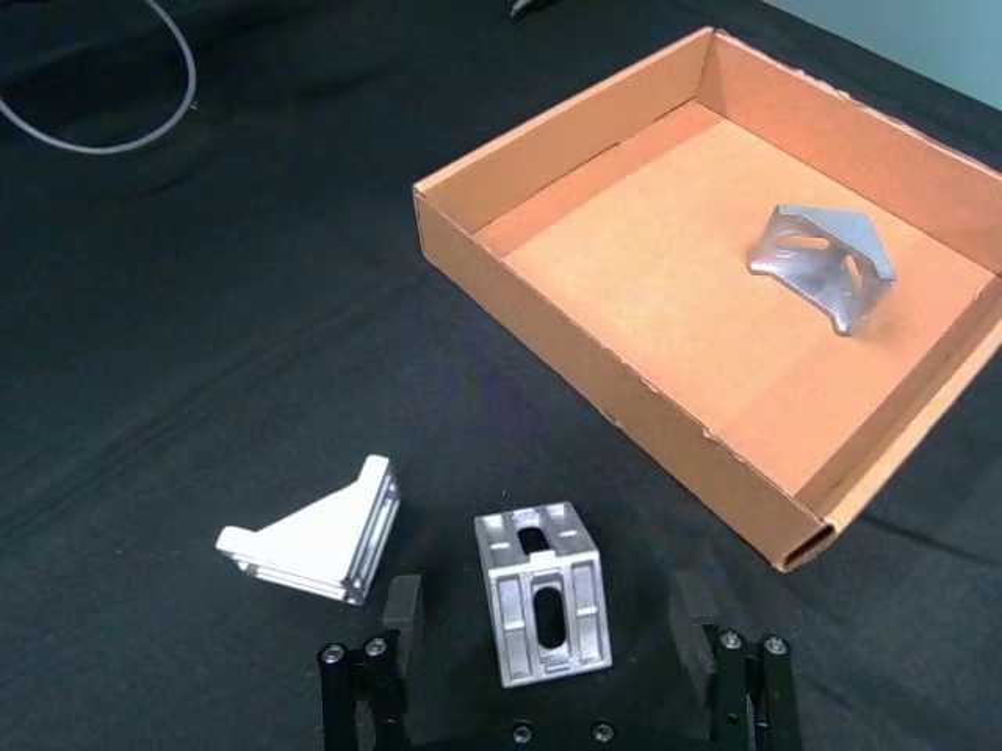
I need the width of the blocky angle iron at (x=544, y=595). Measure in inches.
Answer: 1.4
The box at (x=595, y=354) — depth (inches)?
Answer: 8.6
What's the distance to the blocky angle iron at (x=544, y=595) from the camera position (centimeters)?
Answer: 18.8
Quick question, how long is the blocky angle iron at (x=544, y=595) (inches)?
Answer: 2.1
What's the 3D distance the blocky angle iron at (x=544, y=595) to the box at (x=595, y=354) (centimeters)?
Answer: 8.4
